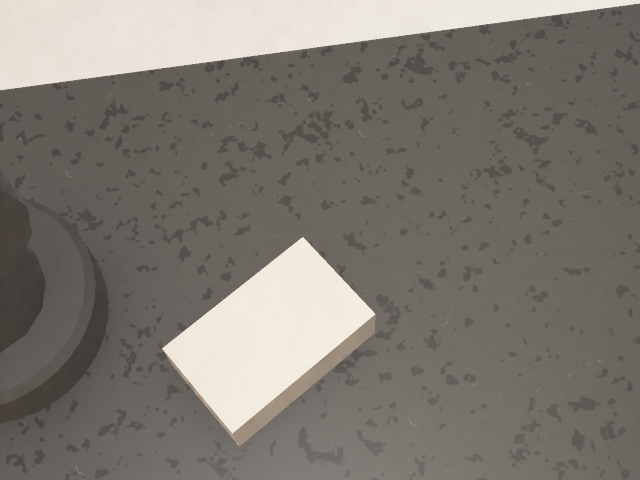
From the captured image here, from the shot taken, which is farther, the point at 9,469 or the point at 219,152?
the point at 219,152

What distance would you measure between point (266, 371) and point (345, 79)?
0.180 m

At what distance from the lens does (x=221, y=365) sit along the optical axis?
455mm

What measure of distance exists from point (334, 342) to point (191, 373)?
6.7 cm

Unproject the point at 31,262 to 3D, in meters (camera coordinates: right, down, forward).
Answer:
(-0.130, 0.010, 0.447)

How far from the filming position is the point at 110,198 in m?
0.523

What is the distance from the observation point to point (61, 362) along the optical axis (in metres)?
0.454

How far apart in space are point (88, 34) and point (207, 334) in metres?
0.962

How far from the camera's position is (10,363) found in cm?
45.2

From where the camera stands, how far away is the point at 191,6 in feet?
4.408

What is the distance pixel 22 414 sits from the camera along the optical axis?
0.469 metres

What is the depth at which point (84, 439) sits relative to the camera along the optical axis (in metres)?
0.472

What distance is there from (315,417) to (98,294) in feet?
0.391

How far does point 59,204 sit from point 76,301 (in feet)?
0.264

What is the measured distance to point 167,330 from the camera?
1.615ft

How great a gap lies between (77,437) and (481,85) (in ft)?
0.918

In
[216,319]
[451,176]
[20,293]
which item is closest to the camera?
[20,293]

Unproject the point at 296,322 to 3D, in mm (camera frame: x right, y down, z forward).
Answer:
(-11, 38, 462)

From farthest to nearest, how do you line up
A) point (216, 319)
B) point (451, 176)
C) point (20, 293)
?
point (451, 176)
point (216, 319)
point (20, 293)

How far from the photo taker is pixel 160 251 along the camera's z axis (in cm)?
51.0

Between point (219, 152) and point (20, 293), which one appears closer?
point (20, 293)

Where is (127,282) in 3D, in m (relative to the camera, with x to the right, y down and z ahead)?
(-0.098, 0.022, 0.504)
